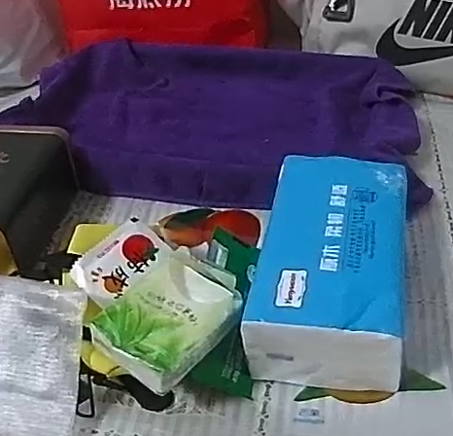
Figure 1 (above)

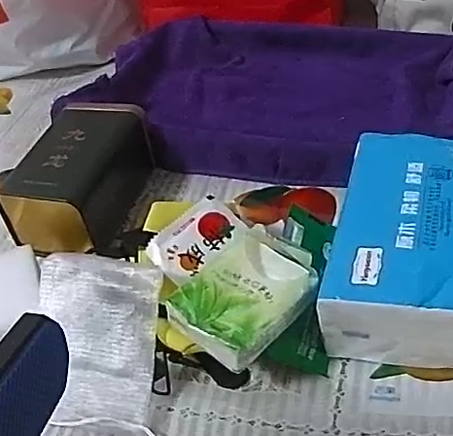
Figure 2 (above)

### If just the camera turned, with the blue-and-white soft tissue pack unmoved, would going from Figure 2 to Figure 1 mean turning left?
no

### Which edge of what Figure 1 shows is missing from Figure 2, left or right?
right

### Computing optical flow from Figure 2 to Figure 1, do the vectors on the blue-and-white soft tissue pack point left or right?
left

